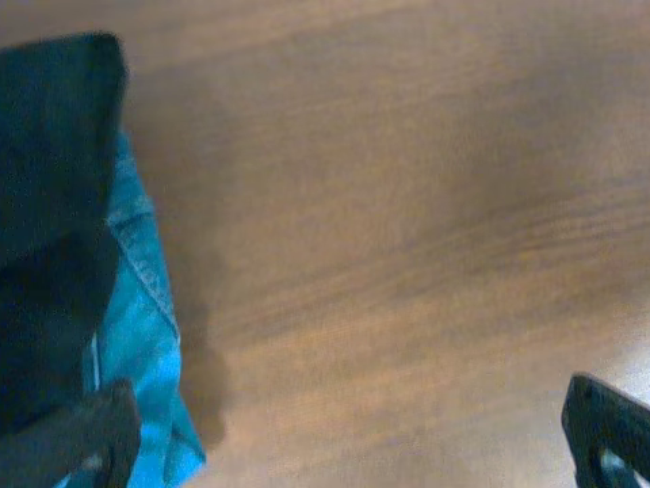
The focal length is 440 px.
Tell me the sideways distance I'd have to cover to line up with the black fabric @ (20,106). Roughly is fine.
Roughly 10 in left for the black fabric @ (20,106).
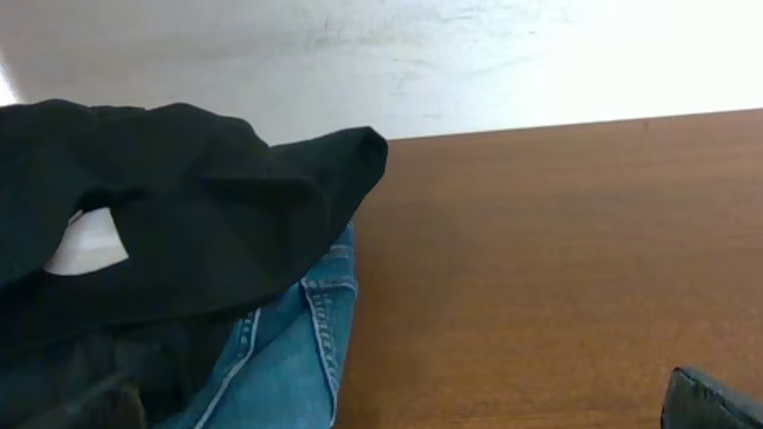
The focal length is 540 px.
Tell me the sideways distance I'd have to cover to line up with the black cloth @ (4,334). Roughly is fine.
Roughly 5 in left for the black cloth @ (4,334).
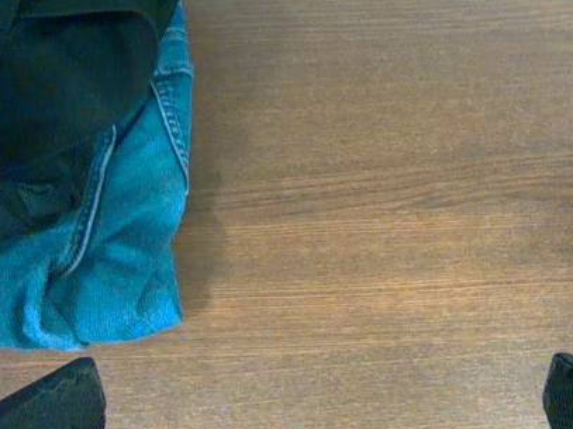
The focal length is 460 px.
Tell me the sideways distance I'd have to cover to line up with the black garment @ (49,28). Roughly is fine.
Roughly 6 in left for the black garment @ (49,28).
